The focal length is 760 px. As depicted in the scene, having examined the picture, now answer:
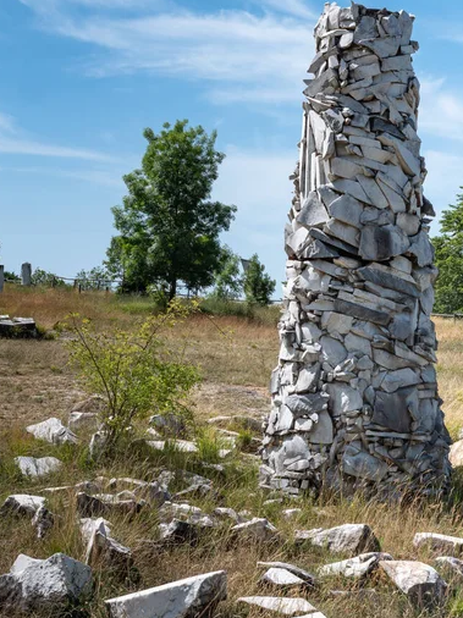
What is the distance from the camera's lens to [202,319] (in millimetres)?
25198

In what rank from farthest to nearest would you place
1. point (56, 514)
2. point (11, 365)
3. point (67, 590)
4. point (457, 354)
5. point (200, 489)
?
point (457, 354)
point (11, 365)
point (200, 489)
point (56, 514)
point (67, 590)

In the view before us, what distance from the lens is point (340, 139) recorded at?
23.2ft

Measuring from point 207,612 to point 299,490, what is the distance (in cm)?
305

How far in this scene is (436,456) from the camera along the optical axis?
7317 millimetres

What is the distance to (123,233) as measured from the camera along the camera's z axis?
109 ft

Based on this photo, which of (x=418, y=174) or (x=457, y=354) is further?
(x=457, y=354)

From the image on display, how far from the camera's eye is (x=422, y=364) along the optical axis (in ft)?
24.1

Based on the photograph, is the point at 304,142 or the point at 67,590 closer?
the point at 67,590

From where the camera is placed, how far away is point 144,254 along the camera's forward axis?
104 feet

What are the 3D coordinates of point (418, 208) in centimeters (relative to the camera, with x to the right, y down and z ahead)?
(183, -99, 748)

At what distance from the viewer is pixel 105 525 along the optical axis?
491 cm

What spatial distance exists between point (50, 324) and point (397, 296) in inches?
558

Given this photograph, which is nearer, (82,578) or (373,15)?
(82,578)

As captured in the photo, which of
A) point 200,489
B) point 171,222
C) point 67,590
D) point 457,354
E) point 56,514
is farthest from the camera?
point 171,222

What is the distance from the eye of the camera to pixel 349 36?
7202mm

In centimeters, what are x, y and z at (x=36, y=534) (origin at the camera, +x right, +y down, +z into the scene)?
(-132, 152, 512)

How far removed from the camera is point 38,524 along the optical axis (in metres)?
5.16

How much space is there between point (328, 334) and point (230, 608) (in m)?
3.35

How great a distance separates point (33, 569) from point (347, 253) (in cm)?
414

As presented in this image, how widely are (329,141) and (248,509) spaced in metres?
3.40

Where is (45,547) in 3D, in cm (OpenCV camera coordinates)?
(-120, 155, 493)

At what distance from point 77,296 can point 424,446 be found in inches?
931
